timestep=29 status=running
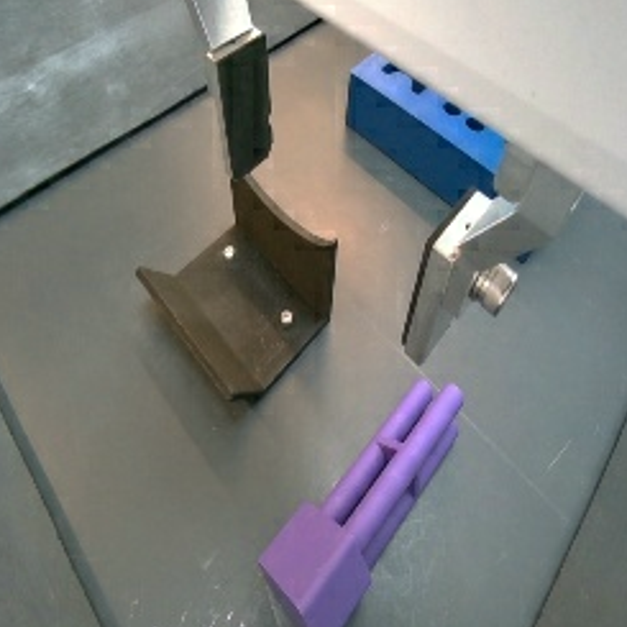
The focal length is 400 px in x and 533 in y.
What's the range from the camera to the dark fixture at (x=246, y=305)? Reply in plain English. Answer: About 340 mm from the camera.
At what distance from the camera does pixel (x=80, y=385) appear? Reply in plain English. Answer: Approximately 310 mm.
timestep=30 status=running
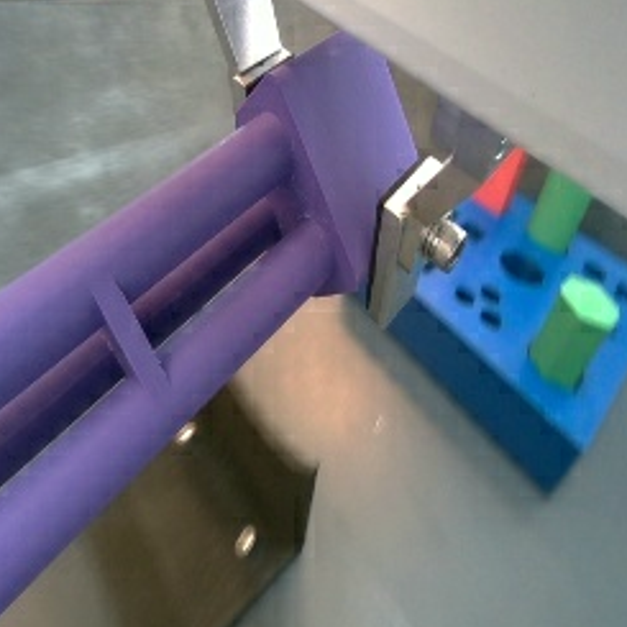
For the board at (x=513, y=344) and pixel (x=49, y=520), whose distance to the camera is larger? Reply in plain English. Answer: It would be the board at (x=513, y=344).
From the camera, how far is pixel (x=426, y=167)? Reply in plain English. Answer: It's roughly 119 mm from the lens.
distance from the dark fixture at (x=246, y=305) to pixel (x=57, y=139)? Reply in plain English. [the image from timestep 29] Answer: Around 255 mm, point to point.
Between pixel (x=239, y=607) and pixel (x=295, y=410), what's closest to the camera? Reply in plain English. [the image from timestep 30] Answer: Pixel (x=239, y=607) is nearer the lens.
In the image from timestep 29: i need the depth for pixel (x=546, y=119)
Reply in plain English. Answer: About 59 mm.
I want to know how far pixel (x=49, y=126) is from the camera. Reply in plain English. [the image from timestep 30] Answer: Close to 378 mm.
